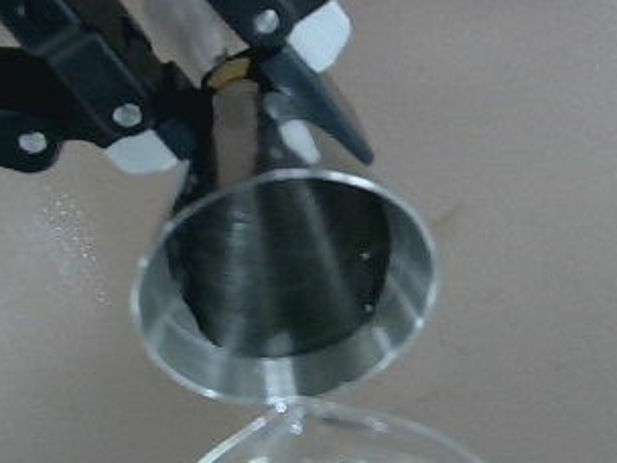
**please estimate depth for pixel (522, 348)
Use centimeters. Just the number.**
38.2

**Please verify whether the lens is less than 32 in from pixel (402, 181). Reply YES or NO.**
YES.

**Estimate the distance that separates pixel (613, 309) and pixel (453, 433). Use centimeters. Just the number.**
8.0

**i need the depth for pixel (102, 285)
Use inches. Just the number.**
14.5

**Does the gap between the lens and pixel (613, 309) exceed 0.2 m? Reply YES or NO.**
YES.

